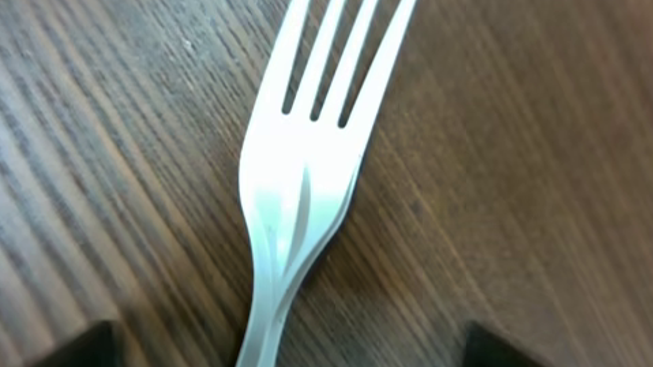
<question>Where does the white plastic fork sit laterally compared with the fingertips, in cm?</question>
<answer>right by 0.6</answer>
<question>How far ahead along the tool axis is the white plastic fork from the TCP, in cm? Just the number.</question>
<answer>2.4</answer>
